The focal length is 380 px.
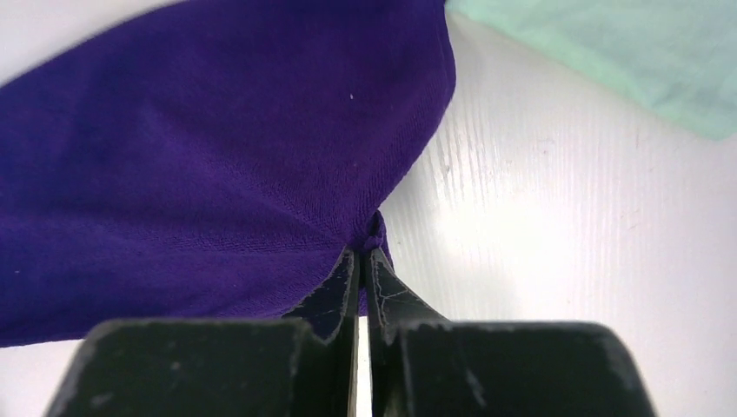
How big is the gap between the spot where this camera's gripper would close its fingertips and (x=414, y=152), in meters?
0.104

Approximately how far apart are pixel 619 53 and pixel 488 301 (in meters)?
0.175

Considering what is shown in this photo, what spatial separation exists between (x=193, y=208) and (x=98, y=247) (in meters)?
0.085

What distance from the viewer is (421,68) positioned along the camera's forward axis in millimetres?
216

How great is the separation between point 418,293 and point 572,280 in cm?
10.8

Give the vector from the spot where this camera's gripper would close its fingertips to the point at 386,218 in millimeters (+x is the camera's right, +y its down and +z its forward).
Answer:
(15, -11, 113)

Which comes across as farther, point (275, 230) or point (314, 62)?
point (275, 230)

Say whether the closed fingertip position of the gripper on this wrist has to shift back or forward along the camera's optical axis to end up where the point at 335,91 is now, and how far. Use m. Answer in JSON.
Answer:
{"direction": "forward", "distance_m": 0.077}

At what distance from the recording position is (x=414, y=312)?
0.268 feet

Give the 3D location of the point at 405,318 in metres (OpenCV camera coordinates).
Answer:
(0.008, 0.023, 0.078)

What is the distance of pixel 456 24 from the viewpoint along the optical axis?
0.715ft

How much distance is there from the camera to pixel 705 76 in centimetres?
20.5

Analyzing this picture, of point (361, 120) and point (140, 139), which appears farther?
point (140, 139)

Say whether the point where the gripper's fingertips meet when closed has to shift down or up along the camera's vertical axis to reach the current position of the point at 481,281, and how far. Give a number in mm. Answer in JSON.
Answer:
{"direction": "down", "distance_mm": 34}

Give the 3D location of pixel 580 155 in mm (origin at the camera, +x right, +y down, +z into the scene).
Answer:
(135, -34, 234)

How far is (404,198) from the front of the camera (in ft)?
0.839

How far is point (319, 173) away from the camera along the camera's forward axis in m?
0.239

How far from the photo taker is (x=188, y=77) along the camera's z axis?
23.6cm

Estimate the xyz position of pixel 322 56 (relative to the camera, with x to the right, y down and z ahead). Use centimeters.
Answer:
(-2.6, -9.0, 22.0)

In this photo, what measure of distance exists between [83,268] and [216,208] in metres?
0.127

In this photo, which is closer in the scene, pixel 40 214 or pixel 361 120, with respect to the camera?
pixel 361 120

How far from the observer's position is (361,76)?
0.222m

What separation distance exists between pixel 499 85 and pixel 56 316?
14.85 inches

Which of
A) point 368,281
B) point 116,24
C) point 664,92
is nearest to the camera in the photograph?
point 368,281

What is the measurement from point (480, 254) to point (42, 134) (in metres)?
0.315

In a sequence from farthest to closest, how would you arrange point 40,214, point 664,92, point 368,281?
point 40,214
point 664,92
point 368,281

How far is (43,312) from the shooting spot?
0.988ft
